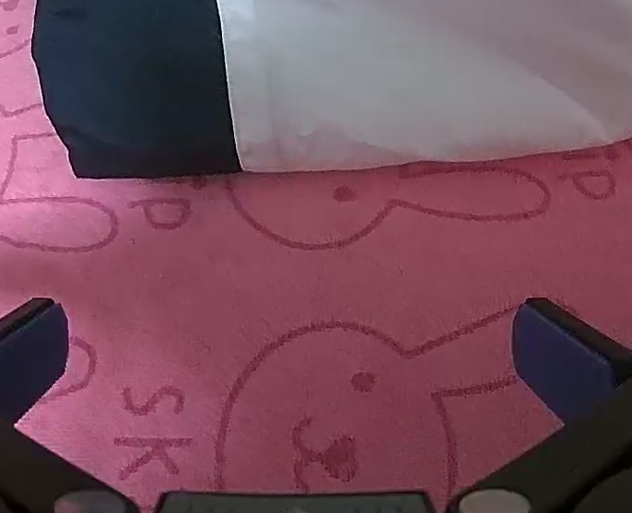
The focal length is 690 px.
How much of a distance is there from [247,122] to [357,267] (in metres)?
0.051

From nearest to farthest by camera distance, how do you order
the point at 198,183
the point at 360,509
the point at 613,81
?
1. the point at 360,509
2. the point at 613,81
3. the point at 198,183

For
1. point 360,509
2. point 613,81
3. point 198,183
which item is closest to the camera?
point 360,509

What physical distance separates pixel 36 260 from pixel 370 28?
12.0cm

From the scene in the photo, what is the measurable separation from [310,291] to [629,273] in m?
0.094

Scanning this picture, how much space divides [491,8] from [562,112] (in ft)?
0.135

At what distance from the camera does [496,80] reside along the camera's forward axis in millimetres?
182

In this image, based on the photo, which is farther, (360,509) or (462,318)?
(462,318)

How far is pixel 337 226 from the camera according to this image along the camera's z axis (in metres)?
0.203

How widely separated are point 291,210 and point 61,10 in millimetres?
91

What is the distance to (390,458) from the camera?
16.4 centimetres

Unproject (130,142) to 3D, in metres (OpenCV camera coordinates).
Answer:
(-0.053, -0.032, 0.190)

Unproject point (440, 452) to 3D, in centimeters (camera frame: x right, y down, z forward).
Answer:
(3.1, 4.9, 16.4)

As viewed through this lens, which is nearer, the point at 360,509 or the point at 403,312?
the point at 360,509

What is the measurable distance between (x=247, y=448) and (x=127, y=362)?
4.1 centimetres

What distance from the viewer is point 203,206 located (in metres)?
0.208

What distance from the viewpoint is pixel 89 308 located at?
0.190 metres

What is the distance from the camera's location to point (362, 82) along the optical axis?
18.4 cm

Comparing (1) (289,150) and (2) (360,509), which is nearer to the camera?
(2) (360,509)

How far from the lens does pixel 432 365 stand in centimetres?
17.8

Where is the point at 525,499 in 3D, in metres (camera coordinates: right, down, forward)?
(0.022, 0.026, 0.067)

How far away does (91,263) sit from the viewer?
0.649 ft

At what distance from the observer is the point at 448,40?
0.579 ft
